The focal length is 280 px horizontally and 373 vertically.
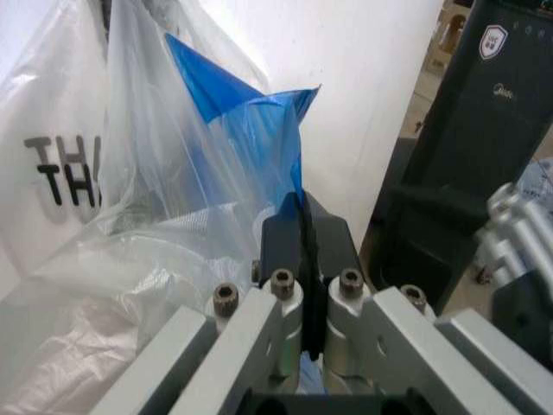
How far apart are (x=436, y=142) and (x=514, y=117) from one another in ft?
0.452

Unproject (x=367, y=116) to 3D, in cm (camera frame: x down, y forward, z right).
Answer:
(-12.8, 51.6, 17.1)

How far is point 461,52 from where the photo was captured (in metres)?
0.582

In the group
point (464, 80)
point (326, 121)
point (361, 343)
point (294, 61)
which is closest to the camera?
point (361, 343)

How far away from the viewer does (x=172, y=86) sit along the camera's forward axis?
261 millimetres

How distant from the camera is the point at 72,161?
246mm

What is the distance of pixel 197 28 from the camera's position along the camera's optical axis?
26.6 centimetres

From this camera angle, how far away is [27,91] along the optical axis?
8.84 inches

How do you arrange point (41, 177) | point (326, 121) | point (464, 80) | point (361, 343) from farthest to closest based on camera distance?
point (464, 80) → point (326, 121) → point (41, 177) → point (361, 343)

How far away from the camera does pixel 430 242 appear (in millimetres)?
714

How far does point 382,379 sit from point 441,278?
0.784 m

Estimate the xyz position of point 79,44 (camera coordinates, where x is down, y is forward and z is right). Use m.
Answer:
(-0.098, 0.221, -0.155)

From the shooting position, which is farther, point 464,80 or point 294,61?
point 464,80

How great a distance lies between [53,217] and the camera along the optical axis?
259 millimetres

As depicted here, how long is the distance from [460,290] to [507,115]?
0.483 m

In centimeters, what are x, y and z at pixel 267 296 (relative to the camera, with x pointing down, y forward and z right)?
(1.8, 8.0, -0.2)

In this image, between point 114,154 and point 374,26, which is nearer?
point 114,154

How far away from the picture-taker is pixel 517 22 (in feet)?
1.663

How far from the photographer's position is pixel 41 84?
0.738 ft

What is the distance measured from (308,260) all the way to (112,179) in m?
0.226

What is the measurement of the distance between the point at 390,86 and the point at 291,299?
20.27 inches

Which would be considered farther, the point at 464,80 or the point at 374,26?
the point at 464,80

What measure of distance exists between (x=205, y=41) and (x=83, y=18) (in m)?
0.099
